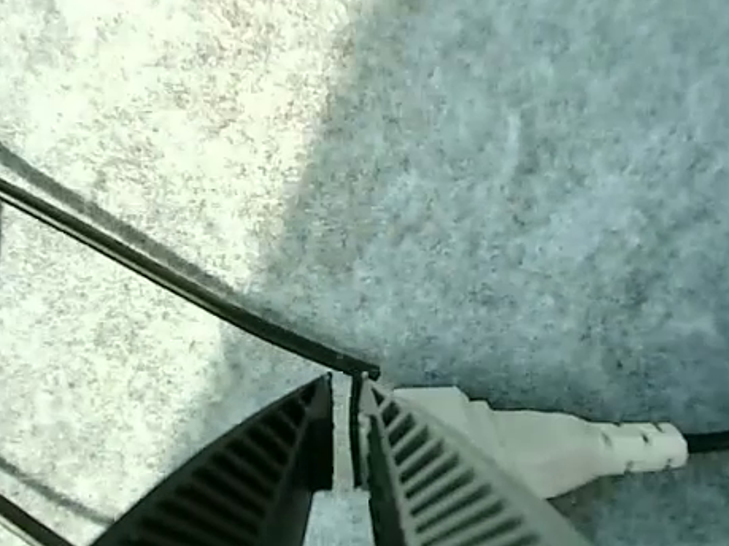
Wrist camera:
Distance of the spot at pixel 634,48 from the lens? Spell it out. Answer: thirteen centimetres
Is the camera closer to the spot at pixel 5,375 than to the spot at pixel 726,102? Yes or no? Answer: no
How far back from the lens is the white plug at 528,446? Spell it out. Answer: thirteen centimetres
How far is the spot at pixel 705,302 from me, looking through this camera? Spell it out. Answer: fourteen centimetres
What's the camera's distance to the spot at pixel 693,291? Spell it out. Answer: fourteen centimetres
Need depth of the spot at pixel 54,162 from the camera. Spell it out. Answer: fifteen centimetres
